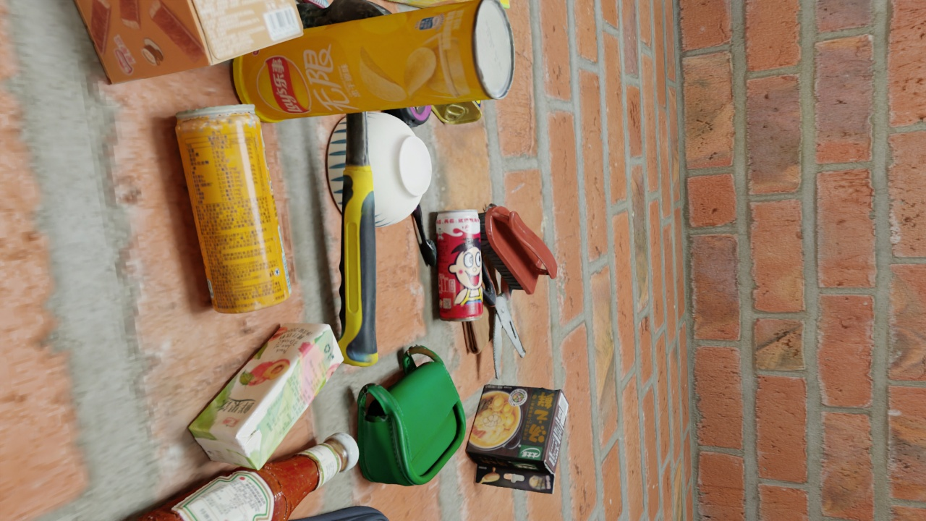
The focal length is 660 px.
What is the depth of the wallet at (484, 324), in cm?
90.1
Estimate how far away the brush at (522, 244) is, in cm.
85.6
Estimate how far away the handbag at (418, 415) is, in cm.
69.3
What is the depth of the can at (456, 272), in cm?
80.4
